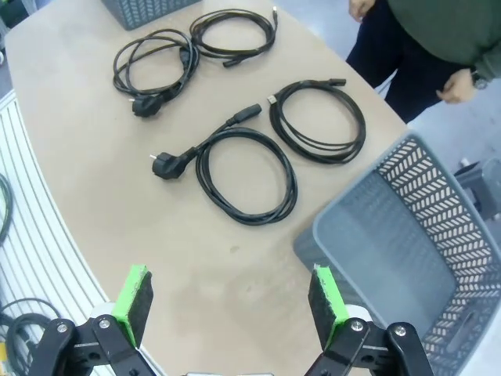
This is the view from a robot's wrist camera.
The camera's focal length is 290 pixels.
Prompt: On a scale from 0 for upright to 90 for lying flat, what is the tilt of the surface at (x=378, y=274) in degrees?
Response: 90 deg

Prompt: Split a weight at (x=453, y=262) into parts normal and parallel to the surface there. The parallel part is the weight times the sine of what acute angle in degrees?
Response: 87 deg

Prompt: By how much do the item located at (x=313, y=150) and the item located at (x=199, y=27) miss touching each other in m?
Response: 0.082 m

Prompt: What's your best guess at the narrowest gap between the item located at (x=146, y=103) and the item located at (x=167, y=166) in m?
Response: 0.073 m

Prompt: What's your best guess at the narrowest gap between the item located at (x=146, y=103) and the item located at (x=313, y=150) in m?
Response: 0.137 m

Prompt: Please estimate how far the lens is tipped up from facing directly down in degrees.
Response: 19 deg

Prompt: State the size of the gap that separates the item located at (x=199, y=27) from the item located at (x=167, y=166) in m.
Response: 0.101 m

